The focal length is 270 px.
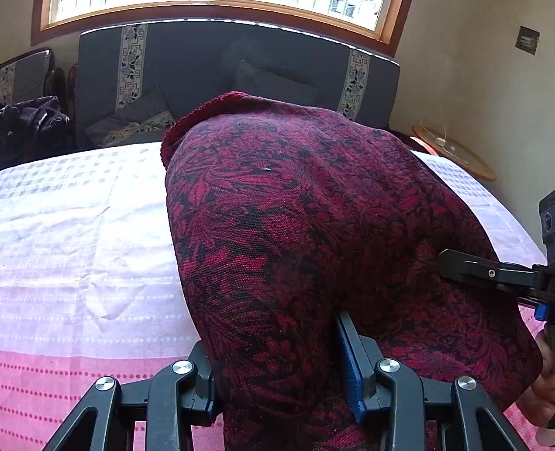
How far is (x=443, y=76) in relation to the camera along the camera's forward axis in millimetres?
1351

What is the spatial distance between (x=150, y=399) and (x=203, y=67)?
3.890 feet

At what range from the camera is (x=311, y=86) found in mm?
1106

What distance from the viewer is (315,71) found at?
107.3 cm

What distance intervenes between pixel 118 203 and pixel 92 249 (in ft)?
0.255

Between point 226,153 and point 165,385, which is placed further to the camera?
point 226,153

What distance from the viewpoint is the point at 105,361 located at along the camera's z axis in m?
0.158

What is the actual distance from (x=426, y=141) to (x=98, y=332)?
138.6 centimetres

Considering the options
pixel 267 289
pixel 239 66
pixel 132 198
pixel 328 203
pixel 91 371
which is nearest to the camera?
pixel 267 289

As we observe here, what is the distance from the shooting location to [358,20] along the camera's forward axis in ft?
3.991

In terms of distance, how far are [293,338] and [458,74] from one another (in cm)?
210.1

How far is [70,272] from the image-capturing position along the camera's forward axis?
0.673 feet

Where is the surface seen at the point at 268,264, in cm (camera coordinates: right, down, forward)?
(-0.3, 1.4, 9.5)

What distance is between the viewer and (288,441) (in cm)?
7.6

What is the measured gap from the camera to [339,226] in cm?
11.8

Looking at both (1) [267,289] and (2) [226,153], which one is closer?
(1) [267,289]

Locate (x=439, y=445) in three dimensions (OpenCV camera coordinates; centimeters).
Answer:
(5.3, 7.0, 5.2)

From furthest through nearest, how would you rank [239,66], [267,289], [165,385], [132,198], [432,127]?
1. [432,127]
2. [239,66]
3. [132,198]
4. [267,289]
5. [165,385]

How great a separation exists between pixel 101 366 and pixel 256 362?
0.162 m

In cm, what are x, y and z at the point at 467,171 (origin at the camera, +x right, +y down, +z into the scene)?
(91.7, -28.1, 104.2)

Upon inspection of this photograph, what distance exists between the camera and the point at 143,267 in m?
0.234

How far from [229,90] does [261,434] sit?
3.910 feet

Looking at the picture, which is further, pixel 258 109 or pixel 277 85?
pixel 277 85
